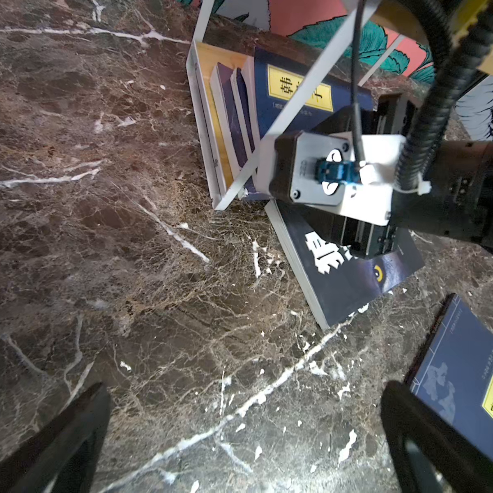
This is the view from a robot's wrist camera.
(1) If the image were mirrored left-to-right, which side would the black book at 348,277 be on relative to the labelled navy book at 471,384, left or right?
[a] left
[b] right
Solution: b
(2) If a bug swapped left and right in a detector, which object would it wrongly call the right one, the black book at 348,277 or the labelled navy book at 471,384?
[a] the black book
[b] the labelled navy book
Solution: a
